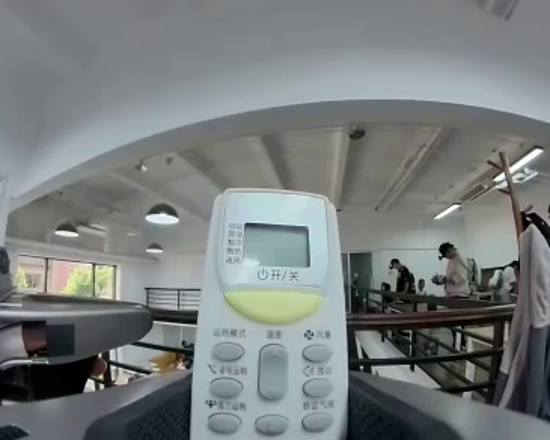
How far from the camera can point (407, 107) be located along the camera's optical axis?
3.887 feet

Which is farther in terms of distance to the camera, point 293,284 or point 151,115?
point 151,115

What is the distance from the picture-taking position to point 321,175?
5091mm

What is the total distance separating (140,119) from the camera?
60.69 inches

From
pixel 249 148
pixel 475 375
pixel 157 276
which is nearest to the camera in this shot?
pixel 475 375

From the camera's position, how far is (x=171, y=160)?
3.912 m

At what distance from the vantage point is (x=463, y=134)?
2.884m

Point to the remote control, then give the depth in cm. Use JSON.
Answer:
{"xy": [268, 363], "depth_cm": 6.1}

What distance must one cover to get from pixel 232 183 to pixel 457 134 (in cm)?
447.2

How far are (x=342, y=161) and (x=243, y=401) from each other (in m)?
4.460

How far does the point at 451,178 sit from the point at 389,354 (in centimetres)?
382.5

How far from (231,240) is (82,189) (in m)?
5.874

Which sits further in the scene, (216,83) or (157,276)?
(157,276)

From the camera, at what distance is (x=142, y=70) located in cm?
177.2

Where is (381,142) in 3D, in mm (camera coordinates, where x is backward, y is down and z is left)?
(-3694, -1361, -1798)

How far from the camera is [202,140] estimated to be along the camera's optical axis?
1.557 m

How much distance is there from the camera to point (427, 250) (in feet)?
16.720

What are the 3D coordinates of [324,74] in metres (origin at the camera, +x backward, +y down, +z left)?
(-1.292, -0.884, -0.293)
